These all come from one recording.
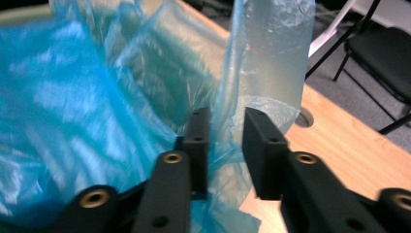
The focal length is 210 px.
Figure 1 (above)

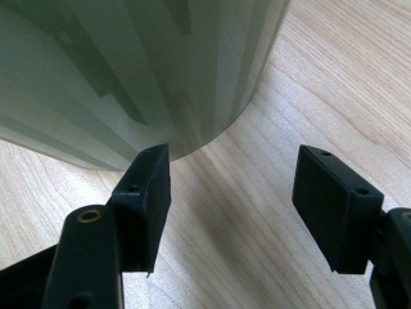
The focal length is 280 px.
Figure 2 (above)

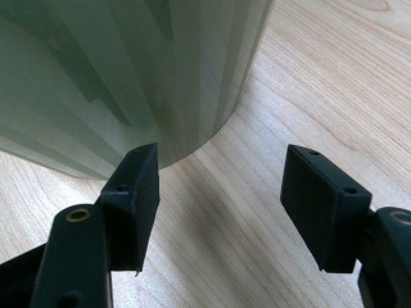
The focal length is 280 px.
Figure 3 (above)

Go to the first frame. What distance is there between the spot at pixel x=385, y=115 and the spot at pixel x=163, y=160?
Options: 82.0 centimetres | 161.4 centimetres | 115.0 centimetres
161.4 centimetres

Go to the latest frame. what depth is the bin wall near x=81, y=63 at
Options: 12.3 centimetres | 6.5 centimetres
6.5 centimetres

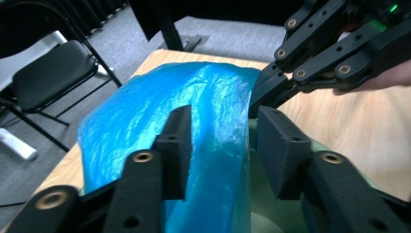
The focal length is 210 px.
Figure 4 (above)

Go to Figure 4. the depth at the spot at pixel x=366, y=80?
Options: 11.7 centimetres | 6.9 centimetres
11.7 centimetres

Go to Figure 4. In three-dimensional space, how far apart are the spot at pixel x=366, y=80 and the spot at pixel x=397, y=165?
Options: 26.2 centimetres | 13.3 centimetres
26.2 centimetres

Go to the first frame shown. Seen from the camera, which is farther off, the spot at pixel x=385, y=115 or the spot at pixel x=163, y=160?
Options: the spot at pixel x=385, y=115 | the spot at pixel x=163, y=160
the spot at pixel x=385, y=115

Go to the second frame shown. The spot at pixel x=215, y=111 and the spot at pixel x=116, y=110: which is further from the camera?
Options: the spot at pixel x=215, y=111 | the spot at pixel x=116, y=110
the spot at pixel x=215, y=111

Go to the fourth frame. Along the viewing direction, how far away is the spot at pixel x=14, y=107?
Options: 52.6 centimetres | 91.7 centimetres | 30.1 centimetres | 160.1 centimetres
91.7 centimetres

